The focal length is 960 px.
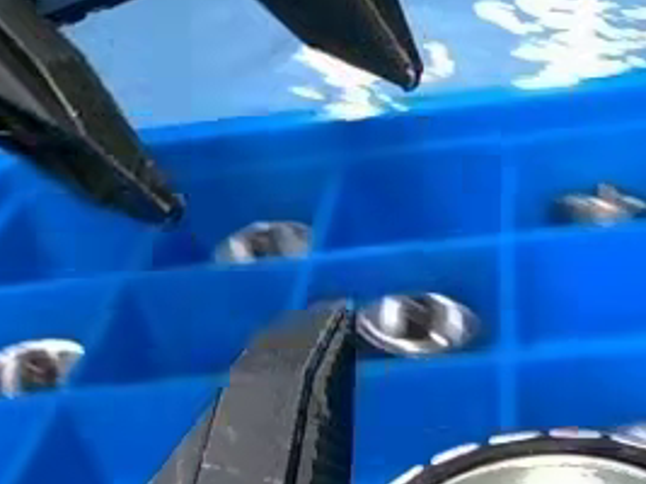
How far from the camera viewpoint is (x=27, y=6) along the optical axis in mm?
163

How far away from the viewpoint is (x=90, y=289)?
0.274m

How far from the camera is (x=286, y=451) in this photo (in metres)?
0.072

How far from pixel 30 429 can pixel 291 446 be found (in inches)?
7.09

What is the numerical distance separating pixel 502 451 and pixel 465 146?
20.3 cm

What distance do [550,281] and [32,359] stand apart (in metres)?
0.138

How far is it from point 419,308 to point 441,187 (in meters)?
0.058

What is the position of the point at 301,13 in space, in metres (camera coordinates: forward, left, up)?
(0.204, 0.004, 0.049)

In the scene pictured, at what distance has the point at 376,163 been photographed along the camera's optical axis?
0.286 meters

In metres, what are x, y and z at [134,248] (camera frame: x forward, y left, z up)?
(0.311, 0.060, -0.002)

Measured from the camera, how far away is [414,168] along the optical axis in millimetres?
284

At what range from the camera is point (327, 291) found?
0.837 feet

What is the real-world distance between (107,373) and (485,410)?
0.099 metres

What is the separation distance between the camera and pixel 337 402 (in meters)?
0.084

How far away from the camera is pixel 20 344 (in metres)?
0.281

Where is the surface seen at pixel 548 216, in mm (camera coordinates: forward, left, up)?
(274, -66, 7)

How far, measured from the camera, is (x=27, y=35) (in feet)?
0.520
